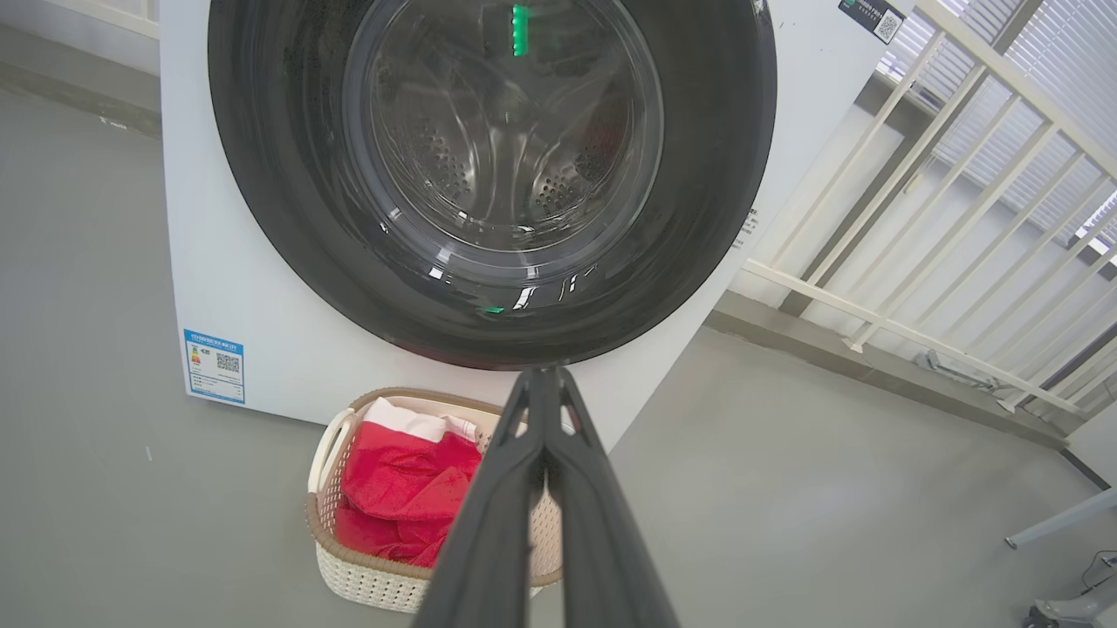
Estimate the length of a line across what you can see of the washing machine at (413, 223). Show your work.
Physical size ≈ 63.6 cm
Edge pixels: (168, 223), (769, 223)
Size in pixels = 769 - 168 = 601 px
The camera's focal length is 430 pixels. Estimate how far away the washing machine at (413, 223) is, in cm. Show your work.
Depth = focal length * physical size / size in pixels = 430 * 63.6 / 601 = 45.5 cm
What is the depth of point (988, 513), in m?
1.259
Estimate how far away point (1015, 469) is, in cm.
165.7
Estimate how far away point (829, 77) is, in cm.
39.0
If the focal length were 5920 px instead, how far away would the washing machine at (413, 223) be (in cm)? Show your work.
Depth = focal length * physical size / size in pixels = 5920 * 63.6 / 601 = 626.5 cm
